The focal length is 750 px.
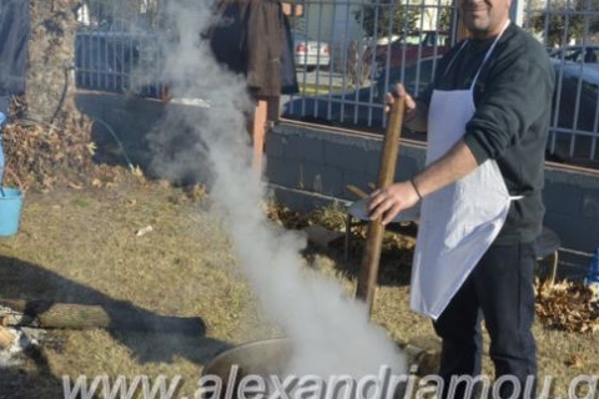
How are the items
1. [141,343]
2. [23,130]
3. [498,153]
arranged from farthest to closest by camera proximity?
[23,130] > [141,343] > [498,153]

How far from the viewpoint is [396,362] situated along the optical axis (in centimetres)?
305

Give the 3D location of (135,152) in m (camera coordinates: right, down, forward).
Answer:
(-1.98, -0.56, 9.27)

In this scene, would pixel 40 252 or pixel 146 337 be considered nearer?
pixel 146 337

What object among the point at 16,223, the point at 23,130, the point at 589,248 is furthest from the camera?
the point at 23,130

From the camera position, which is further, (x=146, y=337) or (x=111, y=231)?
(x=111, y=231)

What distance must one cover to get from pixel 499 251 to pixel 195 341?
2343mm

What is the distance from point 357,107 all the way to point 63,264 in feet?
10.3

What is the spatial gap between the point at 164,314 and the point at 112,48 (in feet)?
18.8

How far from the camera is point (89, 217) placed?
7.30 m

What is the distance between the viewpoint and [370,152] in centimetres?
690

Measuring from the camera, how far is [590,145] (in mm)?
5851

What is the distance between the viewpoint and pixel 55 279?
568 centimetres

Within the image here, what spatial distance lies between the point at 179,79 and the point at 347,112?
2.25 m

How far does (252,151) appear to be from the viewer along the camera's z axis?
7766mm

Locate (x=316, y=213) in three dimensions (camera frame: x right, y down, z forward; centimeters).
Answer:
(17, 14, 732)

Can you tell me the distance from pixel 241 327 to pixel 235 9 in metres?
3.83

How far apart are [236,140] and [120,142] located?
199 cm

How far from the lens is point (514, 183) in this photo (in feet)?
9.82

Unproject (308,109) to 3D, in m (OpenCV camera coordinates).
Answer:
(0.10, -0.95, 7.95)

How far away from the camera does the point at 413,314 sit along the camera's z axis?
207 inches

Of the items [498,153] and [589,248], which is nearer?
[498,153]

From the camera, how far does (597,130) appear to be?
584 cm
